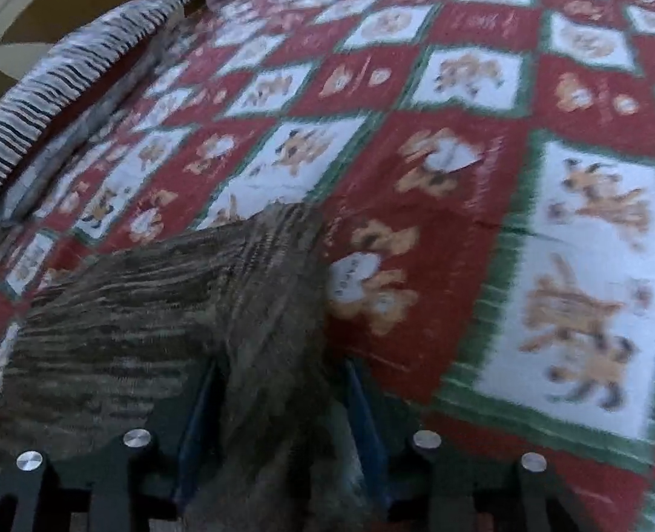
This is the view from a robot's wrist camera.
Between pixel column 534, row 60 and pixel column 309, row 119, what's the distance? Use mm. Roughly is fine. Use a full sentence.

The direct distance between pixel column 534, row 60 and pixel column 309, row 119 works out to 167mm.

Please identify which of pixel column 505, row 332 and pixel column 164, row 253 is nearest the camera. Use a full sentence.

Depth-wise, of pixel column 505, row 332 and pixel column 164, row 253, the nearer is pixel column 505, row 332.

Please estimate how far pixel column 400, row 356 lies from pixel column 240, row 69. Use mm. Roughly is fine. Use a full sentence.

Going straight from pixel column 400, row 356 to pixel column 240, row 69 covers 361mm.

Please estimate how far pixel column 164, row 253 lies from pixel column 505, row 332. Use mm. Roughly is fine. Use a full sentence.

The distance separating pixel column 164, row 253 and pixel column 505, row 332 is roughly 156mm.

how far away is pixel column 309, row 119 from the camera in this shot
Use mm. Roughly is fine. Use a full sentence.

The camera sees pixel column 309, row 119 at a depth of 243mm.

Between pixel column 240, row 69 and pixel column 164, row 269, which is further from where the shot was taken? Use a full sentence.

Given pixel column 164, row 269 and pixel column 240, row 69, the farther one from the lens is pixel column 240, row 69.

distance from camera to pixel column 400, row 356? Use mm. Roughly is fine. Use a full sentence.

Measured from the camera, pixel column 400, row 356 is 132mm away.

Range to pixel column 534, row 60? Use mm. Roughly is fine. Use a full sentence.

Looking through the camera, pixel column 534, row 60 is about 198mm away.

